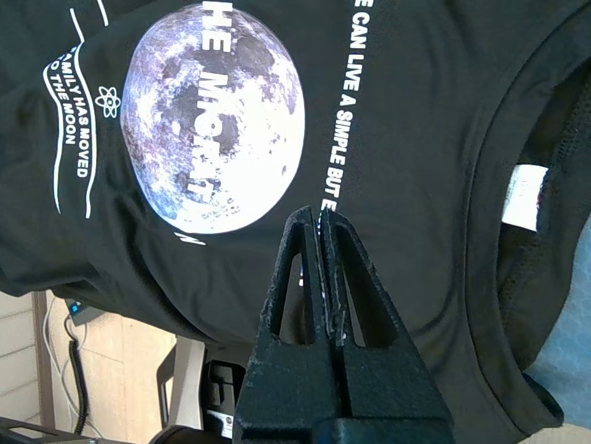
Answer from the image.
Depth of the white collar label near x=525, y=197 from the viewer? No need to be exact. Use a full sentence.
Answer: Seen from the camera, the white collar label near x=525, y=197 lies at a depth of 7 in.
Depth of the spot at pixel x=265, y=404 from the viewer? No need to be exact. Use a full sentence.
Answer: Seen from the camera, the spot at pixel x=265, y=404 lies at a depth of 3 in.
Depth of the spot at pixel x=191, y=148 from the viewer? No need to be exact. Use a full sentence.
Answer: Seen from the camera, the spot at pixel x=191, y=148 lies at a depth of 10 in.
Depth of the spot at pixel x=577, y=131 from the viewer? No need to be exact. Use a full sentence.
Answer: Seen from the camera, the spot at pixel x=577, y=131 lies at a depth of 7 in.
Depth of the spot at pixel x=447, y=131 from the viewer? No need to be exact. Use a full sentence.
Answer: Seen from the camera, the spot at pixel x=447, y=131 lies at a depth of 8 in.
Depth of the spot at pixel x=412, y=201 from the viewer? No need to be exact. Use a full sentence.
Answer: Seen from the camera, the spot at pixel x=412, y=201 lies at a depth of 8 in.
